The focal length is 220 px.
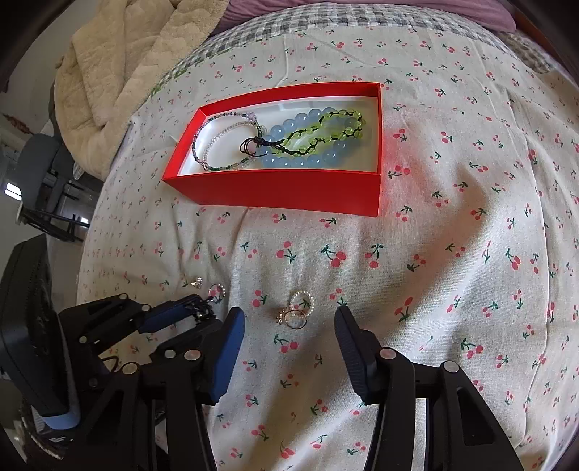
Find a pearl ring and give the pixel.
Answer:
[301, 300]

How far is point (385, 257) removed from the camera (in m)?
0.14

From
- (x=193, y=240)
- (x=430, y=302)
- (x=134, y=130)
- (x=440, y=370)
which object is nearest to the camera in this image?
(x=440, y=370)

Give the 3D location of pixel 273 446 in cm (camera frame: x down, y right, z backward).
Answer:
(15.1, -1.4, -12.8)

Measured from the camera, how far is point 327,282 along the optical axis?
0.507 feet

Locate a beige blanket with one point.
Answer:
(126,54)

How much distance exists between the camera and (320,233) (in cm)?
16.5

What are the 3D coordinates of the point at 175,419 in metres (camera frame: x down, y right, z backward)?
(0.048, -0.033, -0.045)

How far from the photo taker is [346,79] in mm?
181

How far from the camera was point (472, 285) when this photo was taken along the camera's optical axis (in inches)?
4.52

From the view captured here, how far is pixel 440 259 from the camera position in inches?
4.74

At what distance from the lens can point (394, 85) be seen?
0.530ft

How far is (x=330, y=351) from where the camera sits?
0.14m

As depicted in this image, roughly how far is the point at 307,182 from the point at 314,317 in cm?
9.2

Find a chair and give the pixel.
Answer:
(36, 163)

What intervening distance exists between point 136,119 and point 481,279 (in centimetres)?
65.8

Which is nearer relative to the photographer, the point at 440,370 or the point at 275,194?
the point at 440,370

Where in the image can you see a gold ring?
(295, 319)

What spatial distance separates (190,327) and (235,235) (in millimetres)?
94

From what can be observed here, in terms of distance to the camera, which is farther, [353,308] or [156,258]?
[156,258]

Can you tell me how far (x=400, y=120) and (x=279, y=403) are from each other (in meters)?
0.26
